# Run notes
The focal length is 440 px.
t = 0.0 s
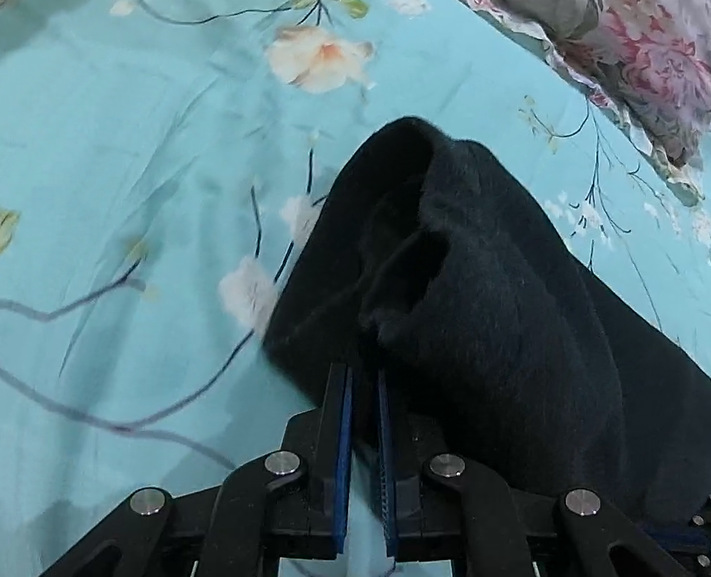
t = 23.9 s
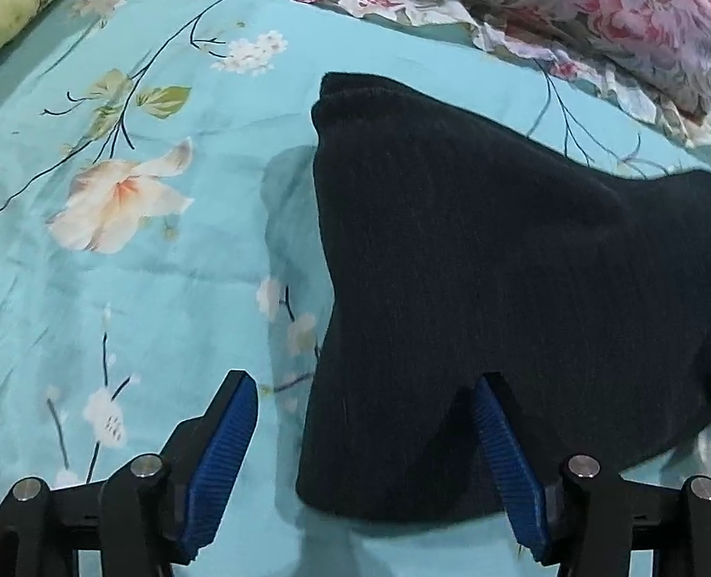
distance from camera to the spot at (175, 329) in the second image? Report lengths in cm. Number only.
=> 16.7
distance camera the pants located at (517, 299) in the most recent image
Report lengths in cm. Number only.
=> 14.2
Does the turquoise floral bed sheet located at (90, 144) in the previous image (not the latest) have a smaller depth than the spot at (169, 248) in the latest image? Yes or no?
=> Yes
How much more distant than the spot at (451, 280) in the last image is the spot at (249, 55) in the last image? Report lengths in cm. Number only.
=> 8.6
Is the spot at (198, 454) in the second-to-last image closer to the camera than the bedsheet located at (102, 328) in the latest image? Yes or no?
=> Yes
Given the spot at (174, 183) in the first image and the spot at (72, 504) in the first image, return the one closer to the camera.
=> spot at (72, 504) in the first image
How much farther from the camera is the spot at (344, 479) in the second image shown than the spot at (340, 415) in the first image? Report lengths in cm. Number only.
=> 3.5
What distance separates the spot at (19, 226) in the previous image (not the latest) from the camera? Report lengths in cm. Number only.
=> 11.8
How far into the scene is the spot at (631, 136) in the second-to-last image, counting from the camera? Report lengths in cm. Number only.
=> 37.7
